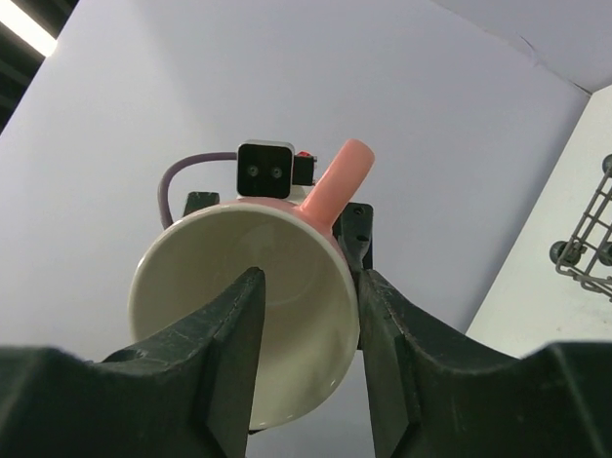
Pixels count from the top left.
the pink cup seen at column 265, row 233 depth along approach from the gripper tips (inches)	1
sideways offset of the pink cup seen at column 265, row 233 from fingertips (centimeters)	left: 2
